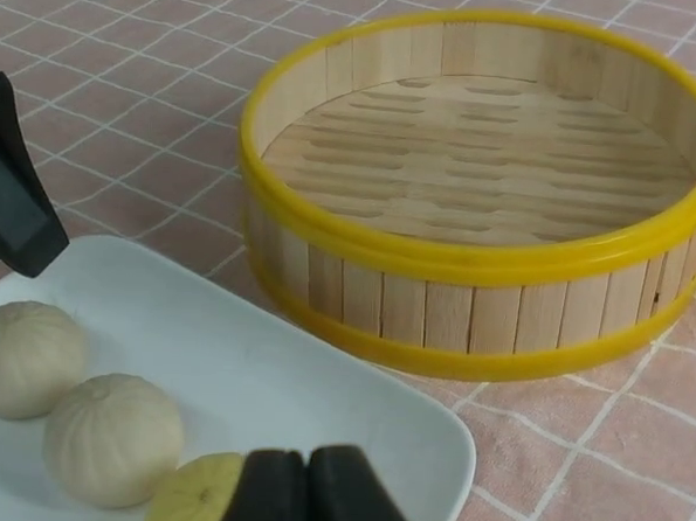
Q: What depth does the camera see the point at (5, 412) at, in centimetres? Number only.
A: 42.4
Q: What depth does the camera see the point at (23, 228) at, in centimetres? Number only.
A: 38.3
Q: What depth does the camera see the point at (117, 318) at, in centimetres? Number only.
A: 48.2
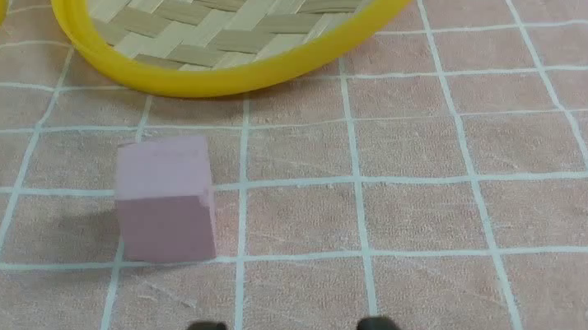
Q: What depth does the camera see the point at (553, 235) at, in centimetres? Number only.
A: 28.7
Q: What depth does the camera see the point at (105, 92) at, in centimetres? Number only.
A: 36.8
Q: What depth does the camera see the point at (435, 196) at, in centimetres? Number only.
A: 30.5
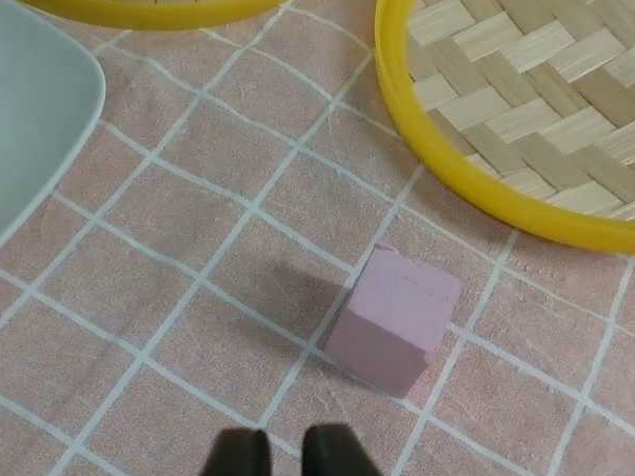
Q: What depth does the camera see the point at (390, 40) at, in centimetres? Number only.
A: 44.7
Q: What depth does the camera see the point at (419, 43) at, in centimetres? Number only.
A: 45.6
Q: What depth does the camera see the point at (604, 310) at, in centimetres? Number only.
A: 39.5
